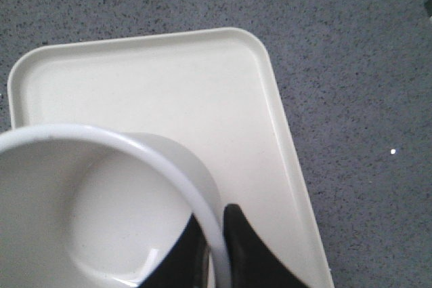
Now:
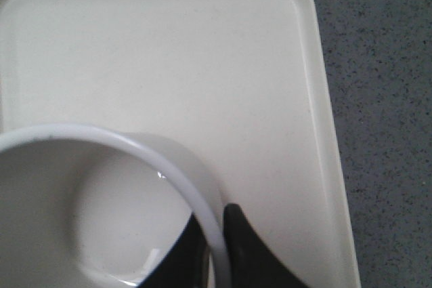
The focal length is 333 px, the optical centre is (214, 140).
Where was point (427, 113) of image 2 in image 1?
[366, 128]
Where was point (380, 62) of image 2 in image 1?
[324, 92]
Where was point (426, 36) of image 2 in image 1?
[358, 69]
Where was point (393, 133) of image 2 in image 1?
[341, 145]
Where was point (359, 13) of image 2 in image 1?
[304, 56]
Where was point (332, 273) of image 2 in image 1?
[306, 260]
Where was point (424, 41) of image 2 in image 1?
[357, 73]
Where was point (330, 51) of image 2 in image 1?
[284, 87]
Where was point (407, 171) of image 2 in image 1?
[355, 173]
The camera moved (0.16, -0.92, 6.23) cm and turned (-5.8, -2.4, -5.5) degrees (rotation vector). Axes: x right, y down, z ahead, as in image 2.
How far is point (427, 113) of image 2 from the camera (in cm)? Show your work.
In image 1: (366, 128)
Lens distortion: small
Corrected for the turn = (366, 128) rotated by (5.8, 2.4, 5.5) degrees = (386, 109)
Disparity in x = 386 - 427 = -41 px
Pixels from centre = 386 - 214 = 172 px
Depth = (focal length · move right - pixels from centre · move ahead) / disparity = (333 · 0.16 - 172 · 6.23) / (-41) = (53.28 - 1071.56) / (-41) = -1018.28 / (-41) = 24.8 cm
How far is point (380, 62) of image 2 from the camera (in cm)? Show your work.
In image 1: (324, 92)
Lens distortion: small
Corrected for the turn = (324, 92) rotated by (5.8, 2.4, 5.5) degrees = (348, 68)
Disparity in x = 348 - 380 = -32 px
Pixels from centre = 348 - 214 = 134 px
Depth = (focal length · move right - pixels from centre · move ahead) / disparity = (333 · 0.16 - 134 · 6.23) / (-32) = (53.28 - 834.82) / (-32) = -781.54 / (-32) = 24.4 cm
